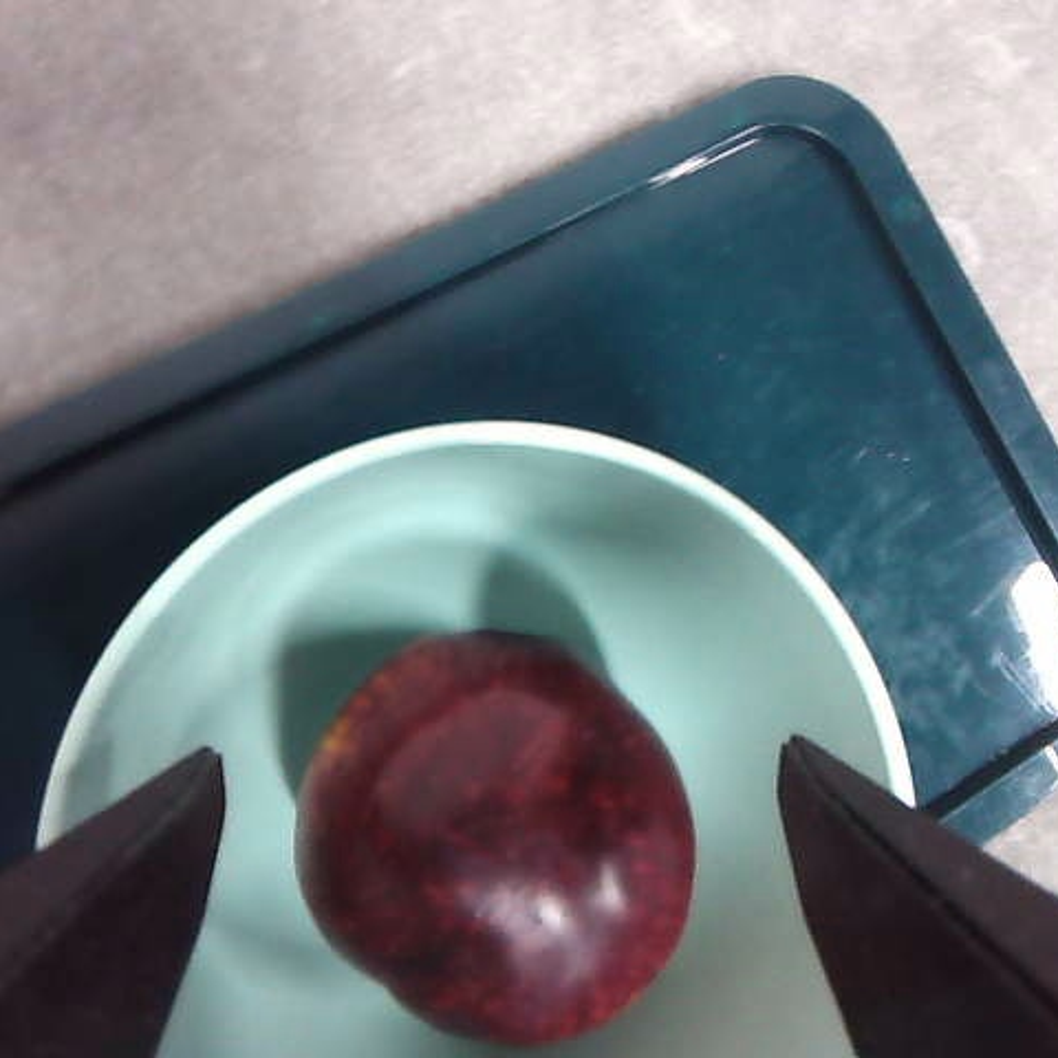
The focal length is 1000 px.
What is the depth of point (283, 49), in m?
0.203
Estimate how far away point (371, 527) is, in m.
0.184
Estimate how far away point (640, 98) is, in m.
0.217
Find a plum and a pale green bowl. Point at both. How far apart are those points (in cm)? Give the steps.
Plum: at (499, 834), depth: about 13.6 cm
Pale green bowl: at (752, 598), depth: about 16.3 cm
Gap across the image: about 5.1 cm
Depth gap = 16.3 - 13.6 = 2.7 cm
Total distance = sqrt(gap across the image^2 + depth gap^2) = sqrt(5.1^2 + 2.7^2) = 5.8 cm
